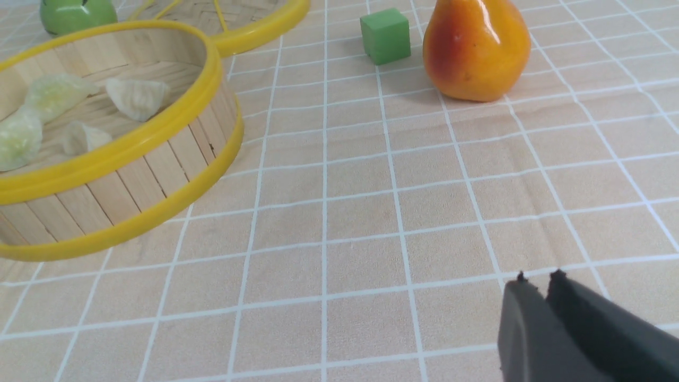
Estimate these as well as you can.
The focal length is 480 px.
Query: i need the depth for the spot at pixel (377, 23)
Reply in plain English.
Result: The spot at pixel (377, 23) is at a depth of 44.3 cm.
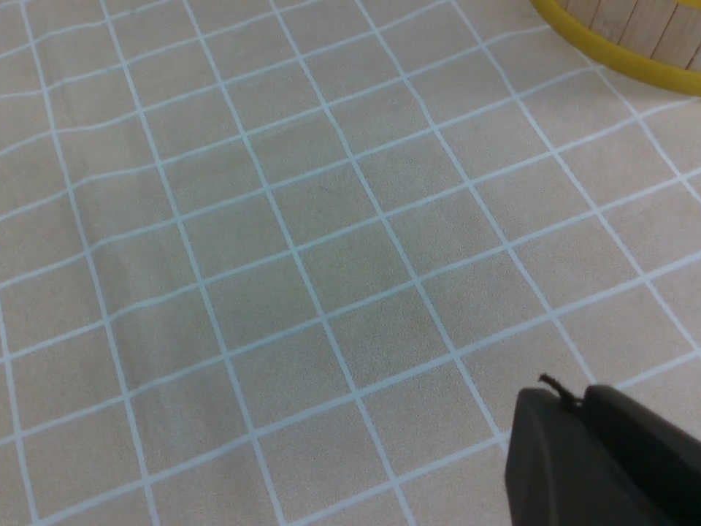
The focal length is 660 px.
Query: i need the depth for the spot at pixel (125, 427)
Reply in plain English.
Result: The spot at pixel (125, 427) is at a depth of 29.0 cm.
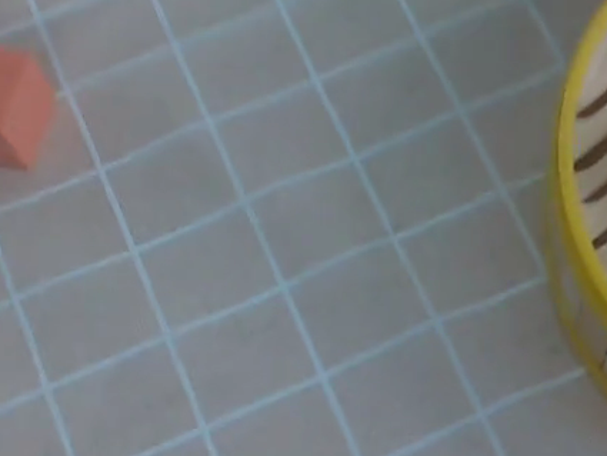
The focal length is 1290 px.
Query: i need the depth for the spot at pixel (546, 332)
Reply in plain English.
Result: The spot at pixel (546, 332) is at a depth of 49.3 cm.
